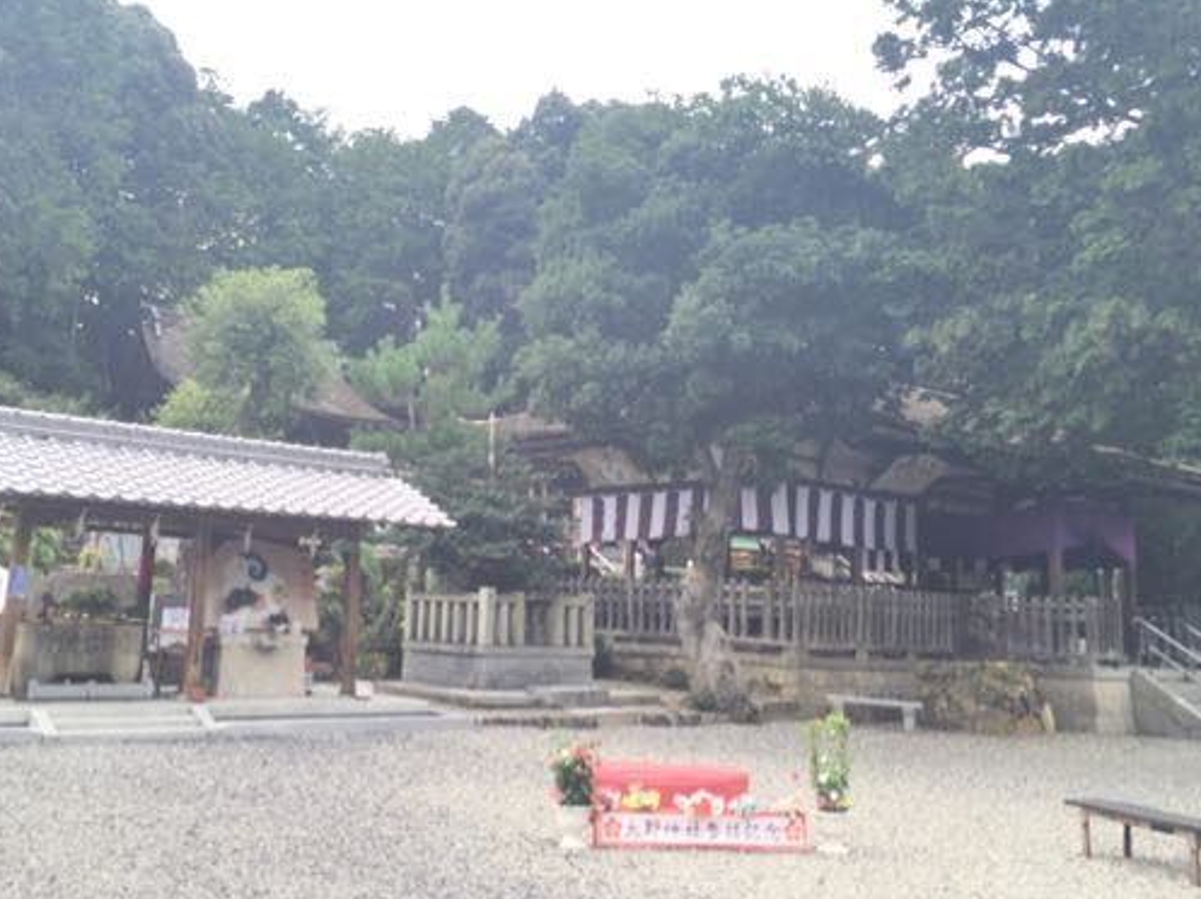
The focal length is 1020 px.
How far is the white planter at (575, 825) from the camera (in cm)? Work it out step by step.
Edge pixels: (572, 805), (572, 852)
Physical span ≈ 30.7 cm
Span in the image = 852 - 805 = 47 px
Depth = focal length * physical span / span in the image = 1020 * 30.7 / 47 = 666.3 cm
